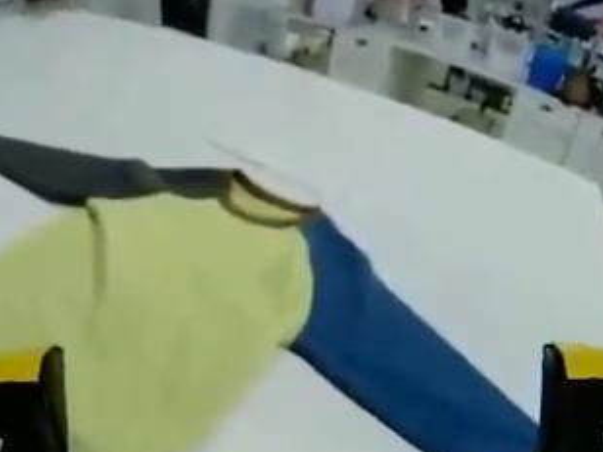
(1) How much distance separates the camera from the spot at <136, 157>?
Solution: 596mm
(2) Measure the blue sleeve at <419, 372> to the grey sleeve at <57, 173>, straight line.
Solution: 519mm
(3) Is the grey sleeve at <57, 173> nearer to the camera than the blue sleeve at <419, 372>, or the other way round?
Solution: the blue sleeve
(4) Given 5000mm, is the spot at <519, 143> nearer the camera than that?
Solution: yes
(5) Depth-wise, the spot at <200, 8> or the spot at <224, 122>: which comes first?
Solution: the spot at <224, 122>
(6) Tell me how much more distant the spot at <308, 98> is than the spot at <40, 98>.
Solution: 261mm
